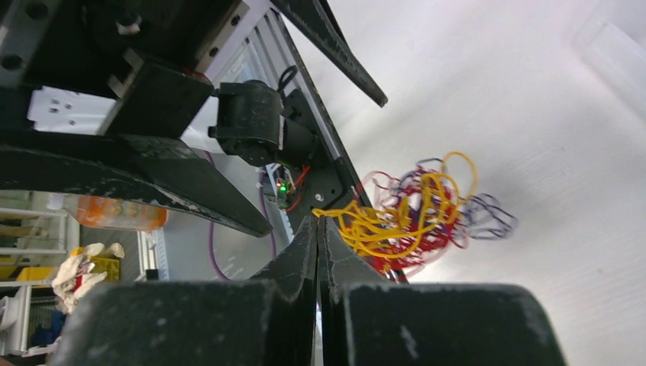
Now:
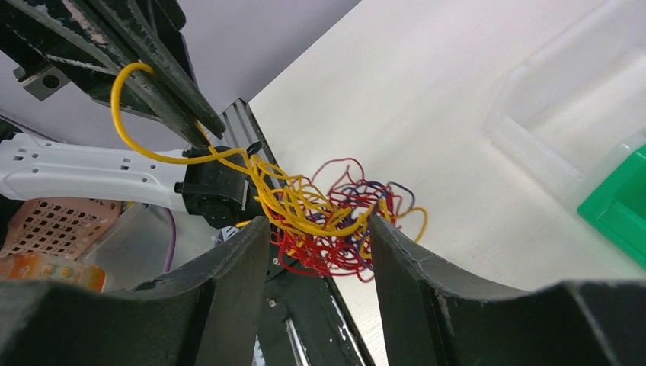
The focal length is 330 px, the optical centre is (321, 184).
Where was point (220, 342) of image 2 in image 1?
on the gripper
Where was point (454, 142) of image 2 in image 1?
[528, 62]
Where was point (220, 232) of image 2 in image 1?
[263, 171]
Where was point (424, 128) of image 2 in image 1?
[489, 43]
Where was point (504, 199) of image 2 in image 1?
[591, 137]
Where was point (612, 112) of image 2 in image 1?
out of view
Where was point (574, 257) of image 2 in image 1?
out of view
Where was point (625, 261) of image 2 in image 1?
out of view
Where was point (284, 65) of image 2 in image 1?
out of view
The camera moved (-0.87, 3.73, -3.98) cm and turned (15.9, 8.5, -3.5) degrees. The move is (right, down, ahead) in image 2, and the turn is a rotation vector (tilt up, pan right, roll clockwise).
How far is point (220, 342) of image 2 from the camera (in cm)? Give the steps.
Match in image 1: it moves with the camera, so can't triangulate
Estimated depth ~ 8.0 cm
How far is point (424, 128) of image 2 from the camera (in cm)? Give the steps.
Match in image 1: (489, 43)
Lens distortion: small
Without the rotation = (489, 43) rotated by (-15.9, -8.5, 3.5) degrees = (427, 155)
Parallax in y = 155 - 128 = 27 px
Pixels from centre = 155 - 184 = -29 px
Depth = (focal length * move down - pixels from centre * move ahead) / parallax = (330 * 3.73 - (-29) * (-3.98)) / 27 = (1230.9 - 115.42) / 27 = 1115.48 / 27 = 41.3 cm
